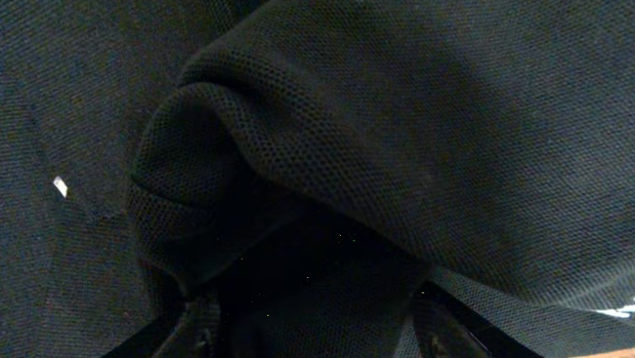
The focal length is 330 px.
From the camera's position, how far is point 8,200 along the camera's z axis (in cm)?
10.0

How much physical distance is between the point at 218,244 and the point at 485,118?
0.077 metres

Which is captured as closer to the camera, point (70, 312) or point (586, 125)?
point (586, 125)

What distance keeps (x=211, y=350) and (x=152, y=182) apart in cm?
4.8

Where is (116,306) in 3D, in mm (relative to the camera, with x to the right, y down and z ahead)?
(-63, 40, 103)

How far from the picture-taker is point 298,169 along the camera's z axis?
0.070 meters

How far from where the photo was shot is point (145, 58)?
0.313 ft

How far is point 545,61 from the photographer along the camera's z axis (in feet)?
0.280

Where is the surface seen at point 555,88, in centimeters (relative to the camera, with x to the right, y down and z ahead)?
(6.1, -2.3, 8.5)

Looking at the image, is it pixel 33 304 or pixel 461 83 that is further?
pixel 33 304

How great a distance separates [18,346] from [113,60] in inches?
3.75

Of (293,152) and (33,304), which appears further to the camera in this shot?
(33,304)

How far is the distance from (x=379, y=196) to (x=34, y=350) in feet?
0.395

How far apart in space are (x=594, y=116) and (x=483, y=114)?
0.093 feet

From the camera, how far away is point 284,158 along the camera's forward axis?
70 millimetres

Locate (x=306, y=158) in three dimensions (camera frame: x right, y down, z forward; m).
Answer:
(-0.002, -0.004, 0.071)

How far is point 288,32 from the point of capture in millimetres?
75

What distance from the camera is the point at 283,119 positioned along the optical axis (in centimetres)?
7.2

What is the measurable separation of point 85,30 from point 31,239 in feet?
0.214

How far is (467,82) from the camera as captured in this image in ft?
0.274

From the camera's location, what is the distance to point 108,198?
0.099m
